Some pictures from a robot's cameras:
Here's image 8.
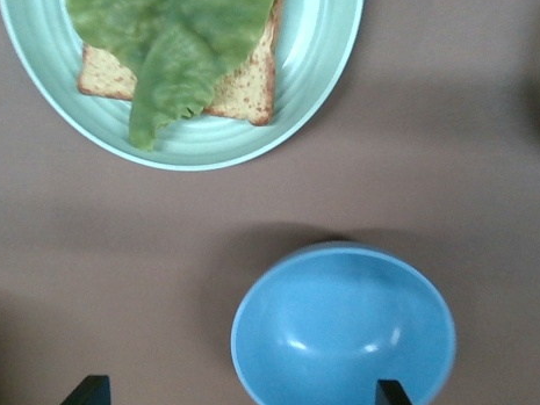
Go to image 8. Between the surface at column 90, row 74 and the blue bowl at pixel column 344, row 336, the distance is 24 cm.
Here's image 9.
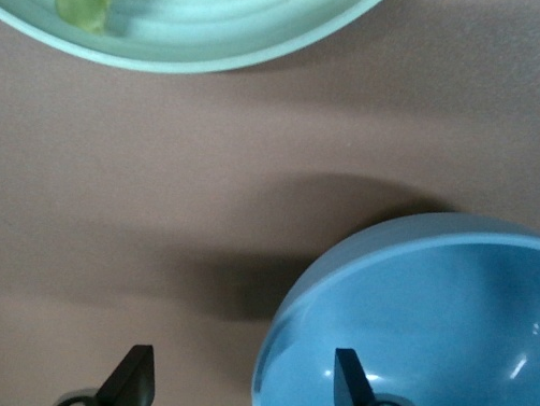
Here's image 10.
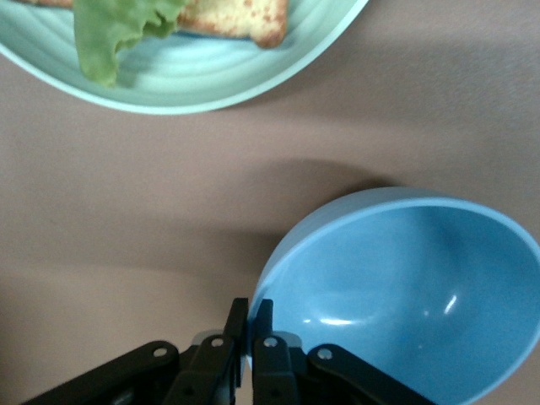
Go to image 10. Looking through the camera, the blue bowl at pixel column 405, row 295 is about 19 cm away.
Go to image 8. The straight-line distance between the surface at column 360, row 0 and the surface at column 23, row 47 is 19 cm.
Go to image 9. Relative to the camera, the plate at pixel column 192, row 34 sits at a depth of 14 cm.
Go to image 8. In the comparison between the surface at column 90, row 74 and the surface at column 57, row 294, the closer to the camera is the surface at column 90, row 74.
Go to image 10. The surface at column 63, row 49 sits 14 cm from the camera.
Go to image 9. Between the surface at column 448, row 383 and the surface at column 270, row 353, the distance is 10 cm.
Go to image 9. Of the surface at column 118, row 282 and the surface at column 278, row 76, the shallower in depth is the surface at column 278, row 76.
